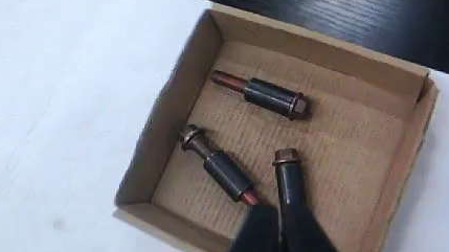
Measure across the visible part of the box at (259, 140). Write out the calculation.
Actual span ~ 17.3 cm
Opposite edges: (155, 103), (401, 191)
Span in pixels = sqrt((401 - 155)**2 + (191 - 103)**2) = 261 px
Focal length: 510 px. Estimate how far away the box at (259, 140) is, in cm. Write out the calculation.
Depth = focal length * actual span / span in pixels = 510 * 17.3 / 261 = 33.8 cm
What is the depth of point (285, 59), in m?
0.39
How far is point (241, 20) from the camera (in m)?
0.36
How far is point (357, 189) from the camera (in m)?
0.35
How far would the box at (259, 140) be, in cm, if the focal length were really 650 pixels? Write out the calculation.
Depth = focal length * actual span / span in pixels = 650 * 17.3 / 261 = 43.1 cm
